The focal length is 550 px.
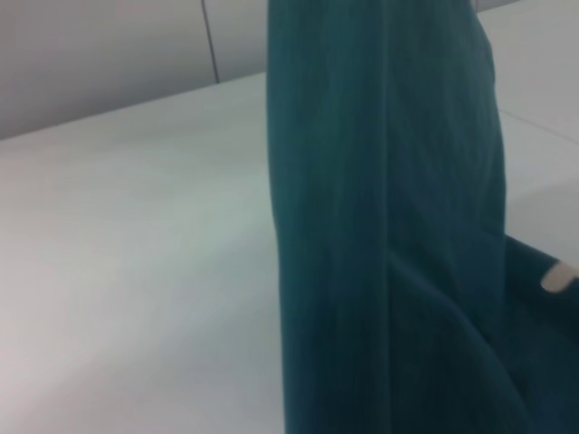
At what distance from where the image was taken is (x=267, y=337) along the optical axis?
296mm

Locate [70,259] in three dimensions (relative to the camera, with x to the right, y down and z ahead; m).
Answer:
(-0.158, 0.028, 0.388)

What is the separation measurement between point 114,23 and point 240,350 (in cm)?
46.5

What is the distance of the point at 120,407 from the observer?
27.1 cm

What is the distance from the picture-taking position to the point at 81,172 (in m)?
0.50

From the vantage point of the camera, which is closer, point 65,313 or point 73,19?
point 65,313

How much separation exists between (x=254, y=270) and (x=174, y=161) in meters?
0.19

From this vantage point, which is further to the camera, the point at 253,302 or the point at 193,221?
the point at 193,221

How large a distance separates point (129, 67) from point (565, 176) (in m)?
0.48

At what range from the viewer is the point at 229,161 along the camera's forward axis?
48.4 centimetres

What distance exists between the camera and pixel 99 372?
11.57 inches

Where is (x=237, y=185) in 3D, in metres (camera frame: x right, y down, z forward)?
(-0.047, -0.027, 0.445)

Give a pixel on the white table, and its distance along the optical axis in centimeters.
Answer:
(135, 254), 38.3 centimeters

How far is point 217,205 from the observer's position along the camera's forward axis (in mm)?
423

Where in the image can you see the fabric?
(388, 227)

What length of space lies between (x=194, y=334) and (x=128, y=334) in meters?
0.04

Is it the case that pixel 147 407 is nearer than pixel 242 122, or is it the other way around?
pixel 147 407

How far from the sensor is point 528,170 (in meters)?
0.41

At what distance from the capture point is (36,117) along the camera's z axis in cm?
62.7
